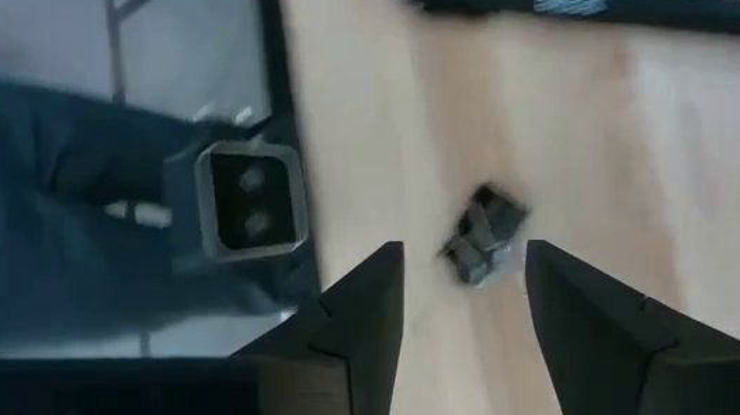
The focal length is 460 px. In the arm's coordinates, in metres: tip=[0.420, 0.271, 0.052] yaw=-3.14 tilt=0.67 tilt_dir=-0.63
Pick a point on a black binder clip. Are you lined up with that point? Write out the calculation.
Black binder clip: pixel (478, 233)
Where the gripper would land if lowered straight down: (547, 244)
Offset right in the image: about -0.020 m
Offset up in the image: about 0.003 m
Image right, in the arm's axes = (cos(yaw), sin(yaw)) = (cos(-3.14), sin(-3.14)) = (-1.000, -0.002)
Image up, in the arm's axes = (-sin(yaw), cos(yaw)) = (0.002, -1.000)
Move = offset right * image right + offset up * image up = -0.020 * (-1.000, -0.002) + 0.003 * (0.002, -1.000) = (0.020, -0.003) m
Target = tip + move = (0.420, 0.271) + (0.020, -0.003) = (0.440, 0.268) m
Length of the move = sqrt(0.020^2 + (-0.003)^2) = 0.02022 m
Lined up (within 0.02 m)? 0.02022 >= 0.02, so no
